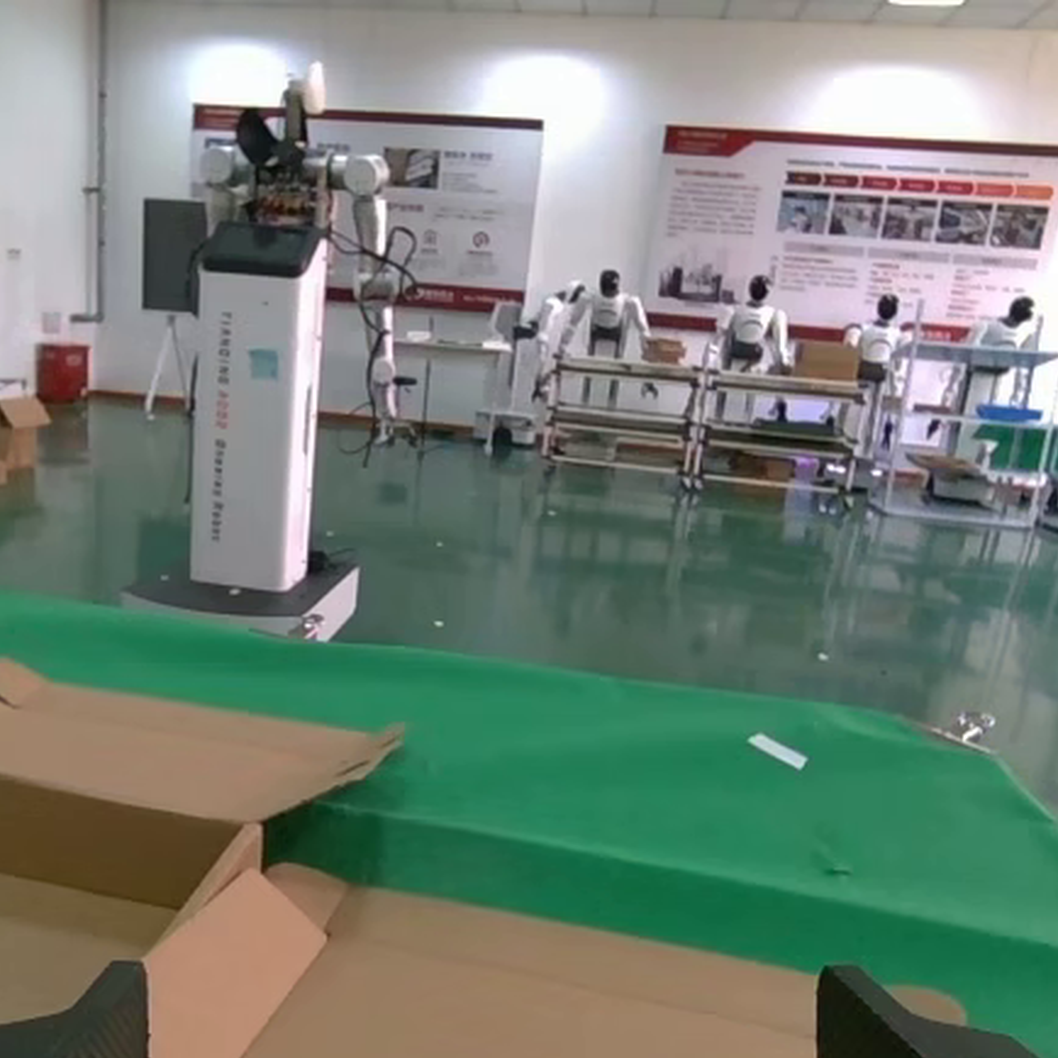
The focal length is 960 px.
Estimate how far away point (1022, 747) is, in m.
2.660
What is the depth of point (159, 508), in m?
4.616
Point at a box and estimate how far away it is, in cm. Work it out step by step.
Pixel: (825, 359)
Edges: (797, 357), (855, 364)
Span in the image = √((855 - 797)² + (364 - 357)²) = 58 px
Actual span ≈ 33.4 cm
Depth = focal length · actual span / span in the image = 960 · 33.4 / 58 = 552.8 cm
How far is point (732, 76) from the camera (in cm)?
597.8
